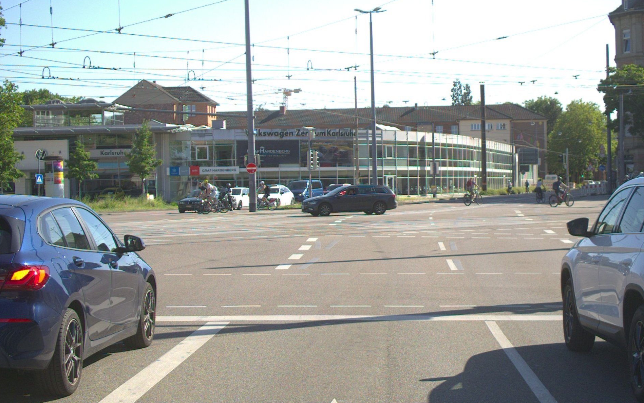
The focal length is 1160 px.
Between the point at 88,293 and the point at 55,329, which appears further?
the point at 88,293

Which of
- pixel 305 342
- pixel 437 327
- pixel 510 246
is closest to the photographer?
pixel 305 342

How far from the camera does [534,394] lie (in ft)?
28.8

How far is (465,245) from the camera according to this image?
29127 millimetres

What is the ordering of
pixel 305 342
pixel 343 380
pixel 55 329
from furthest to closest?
1. pixel 305 342
2. pixel 343 380
3. pixel 55 329

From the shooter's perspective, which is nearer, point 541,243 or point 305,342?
point 305,342

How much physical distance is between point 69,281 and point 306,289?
9597mm

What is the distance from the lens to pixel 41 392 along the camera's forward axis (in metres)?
8.12

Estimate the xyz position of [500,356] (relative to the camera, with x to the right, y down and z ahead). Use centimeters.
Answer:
(165, 142, 1077)

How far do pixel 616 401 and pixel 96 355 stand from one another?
4.33m

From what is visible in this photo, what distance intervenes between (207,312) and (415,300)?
127 inches

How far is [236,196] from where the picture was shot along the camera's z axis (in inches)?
2509

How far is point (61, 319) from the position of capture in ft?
26.1

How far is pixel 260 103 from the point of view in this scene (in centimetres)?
6510

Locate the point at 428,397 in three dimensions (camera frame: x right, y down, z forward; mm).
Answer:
(790, 1446, 8669)

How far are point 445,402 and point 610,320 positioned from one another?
1723 mm

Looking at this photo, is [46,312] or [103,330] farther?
[103,330]

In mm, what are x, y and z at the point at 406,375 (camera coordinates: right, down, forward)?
(711, 1456, 9804)

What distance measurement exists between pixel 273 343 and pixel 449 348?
1.74 metres

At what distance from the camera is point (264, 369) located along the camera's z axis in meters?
10.00

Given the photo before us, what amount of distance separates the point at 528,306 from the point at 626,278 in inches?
254

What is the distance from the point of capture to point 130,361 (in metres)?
10.4

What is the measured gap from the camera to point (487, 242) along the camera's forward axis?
99.5 ft
